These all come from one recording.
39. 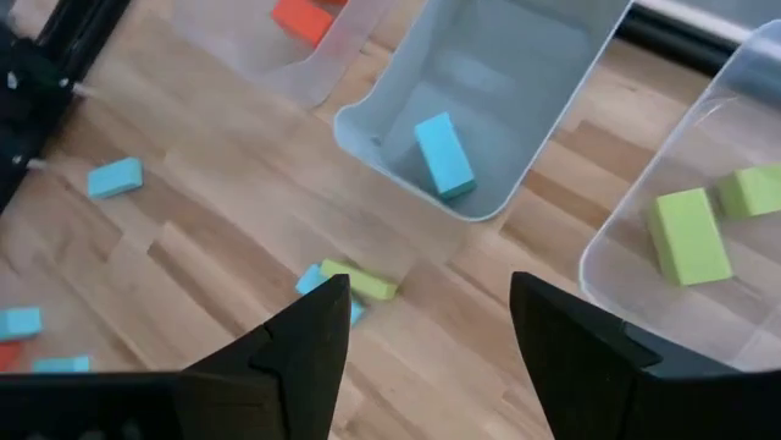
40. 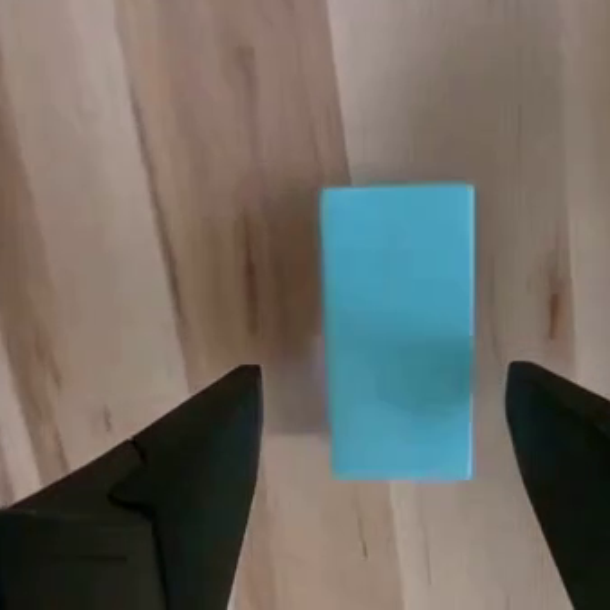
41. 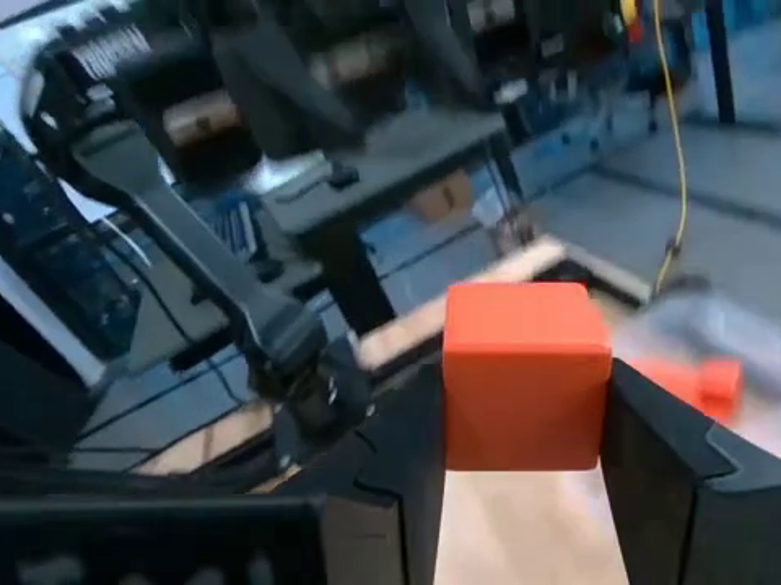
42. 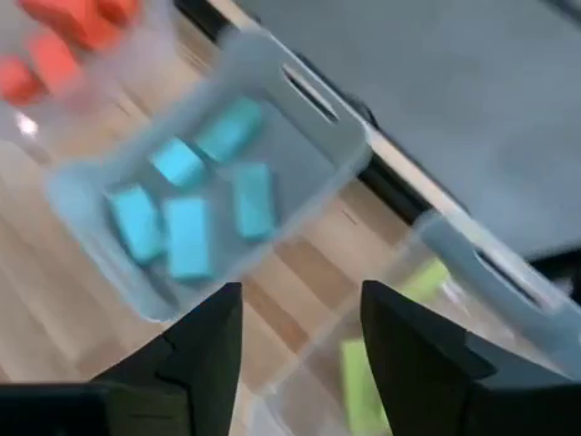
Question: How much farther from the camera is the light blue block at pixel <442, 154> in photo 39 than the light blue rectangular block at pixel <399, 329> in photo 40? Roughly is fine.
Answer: 20 cm

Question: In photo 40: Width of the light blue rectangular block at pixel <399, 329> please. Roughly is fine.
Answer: approx. 3 cm

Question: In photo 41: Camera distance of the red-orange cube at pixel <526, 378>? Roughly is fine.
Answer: approx. 9 cm

